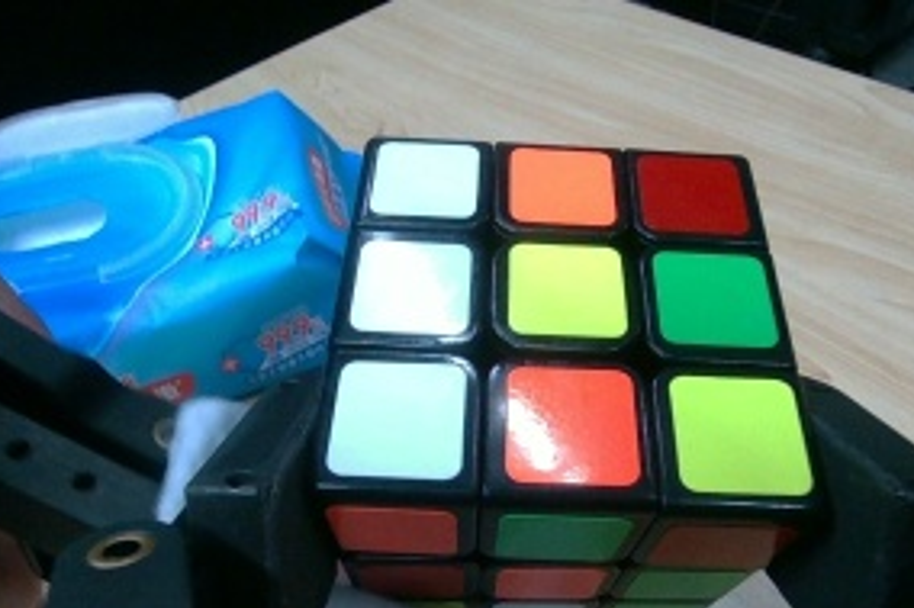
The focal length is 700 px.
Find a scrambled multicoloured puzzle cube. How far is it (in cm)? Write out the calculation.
Location: (568, 461)
Opposite edges: (331, 374), (800, 398)
Size in pixels = √((800 - 331)² + (398 - 374)²) = 470 px
Real size ≈ 4.8 cm
Distance from the camera = focal length × real size / size in pixels = 700 × 4.8 / 470 = 7.1 cm
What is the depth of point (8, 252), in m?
0.26
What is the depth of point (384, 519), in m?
0.07
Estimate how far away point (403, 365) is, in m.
0.07
